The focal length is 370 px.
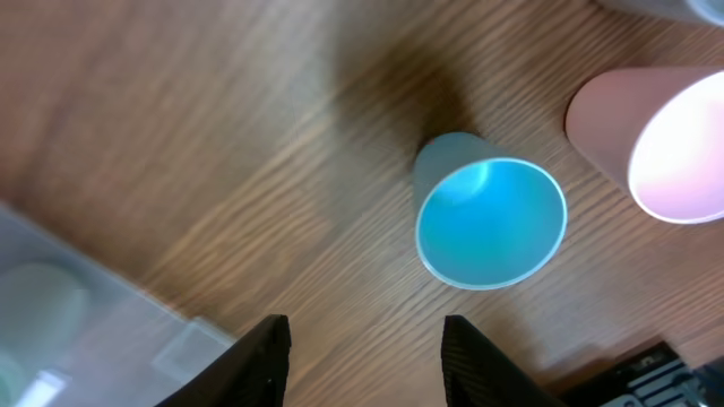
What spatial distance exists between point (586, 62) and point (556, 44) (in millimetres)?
24

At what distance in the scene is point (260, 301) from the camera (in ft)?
1.014

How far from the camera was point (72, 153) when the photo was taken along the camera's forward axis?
0.828ft

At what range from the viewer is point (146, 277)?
0.298m

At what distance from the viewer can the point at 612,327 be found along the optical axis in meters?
0.326

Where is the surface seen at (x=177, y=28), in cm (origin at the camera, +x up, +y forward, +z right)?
(10.5, 22.0, -11.0)

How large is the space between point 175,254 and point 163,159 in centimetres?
7.9

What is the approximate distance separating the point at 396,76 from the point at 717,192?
179 millimetres

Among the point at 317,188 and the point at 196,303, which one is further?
the point at 196,303

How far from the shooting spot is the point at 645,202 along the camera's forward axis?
183 mm

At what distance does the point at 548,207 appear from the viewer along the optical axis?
0.192 meters

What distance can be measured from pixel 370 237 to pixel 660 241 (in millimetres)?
229

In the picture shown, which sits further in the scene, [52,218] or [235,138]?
[52,218]

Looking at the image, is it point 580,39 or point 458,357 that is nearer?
point 458,357

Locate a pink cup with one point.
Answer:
(668, 143)

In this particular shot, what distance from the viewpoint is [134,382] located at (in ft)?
1.145

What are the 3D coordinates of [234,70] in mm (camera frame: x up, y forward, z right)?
(83, 230, -78)

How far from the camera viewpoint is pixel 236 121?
244 mm
